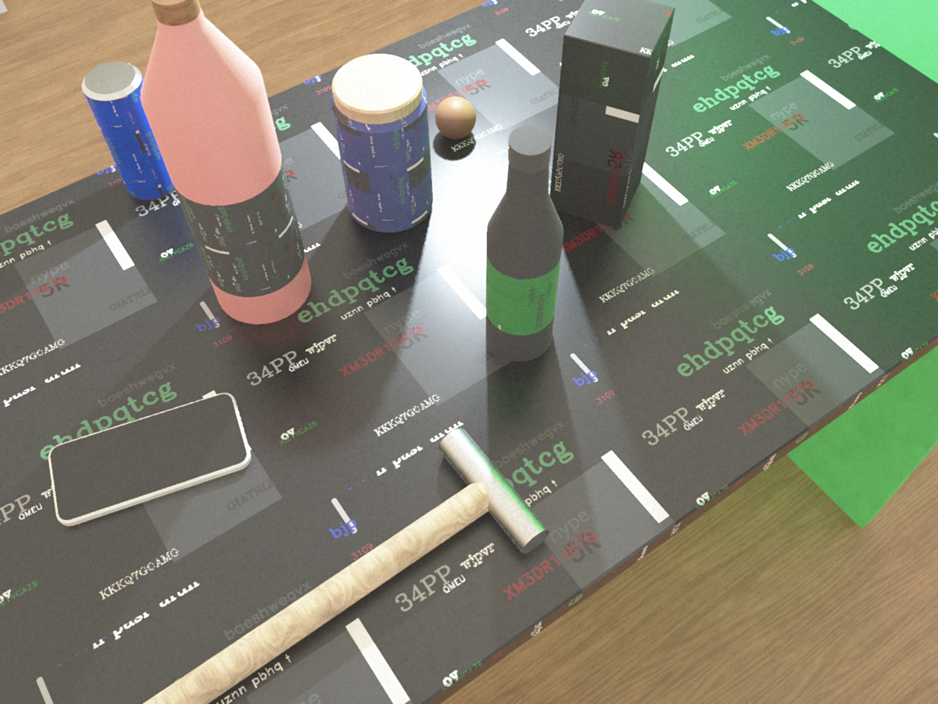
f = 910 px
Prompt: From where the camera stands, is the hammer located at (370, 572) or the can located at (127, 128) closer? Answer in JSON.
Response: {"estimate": "hammer"}

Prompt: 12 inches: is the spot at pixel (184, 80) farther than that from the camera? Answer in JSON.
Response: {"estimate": true}

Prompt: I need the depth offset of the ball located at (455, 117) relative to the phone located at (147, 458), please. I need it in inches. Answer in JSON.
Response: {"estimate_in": 7.3}

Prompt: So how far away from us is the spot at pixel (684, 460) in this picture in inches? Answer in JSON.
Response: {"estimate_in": 29.5}

